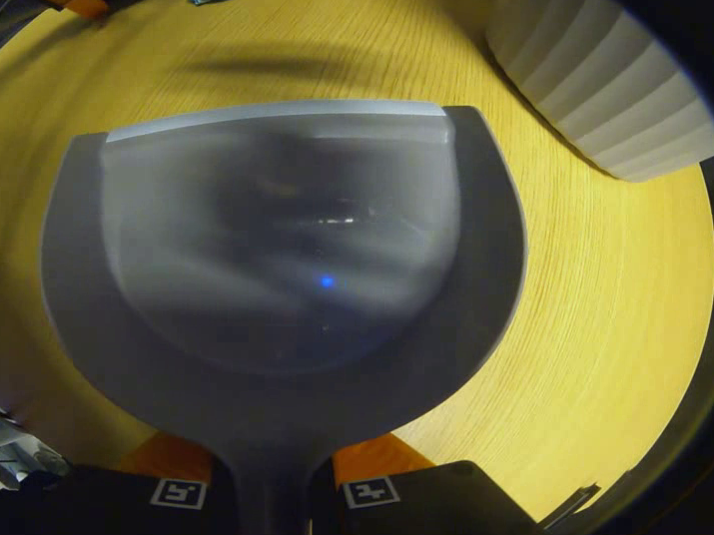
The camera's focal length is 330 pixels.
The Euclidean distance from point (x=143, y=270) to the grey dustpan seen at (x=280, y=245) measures 0.066 meters.
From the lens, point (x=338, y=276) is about 0.136 meters away.
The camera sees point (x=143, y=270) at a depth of 0.121 meters.
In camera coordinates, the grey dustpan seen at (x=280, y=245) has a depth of 0.134 meters.
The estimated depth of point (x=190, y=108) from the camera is 0.136 meters.
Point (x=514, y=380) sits 0.136 meters from the camera.
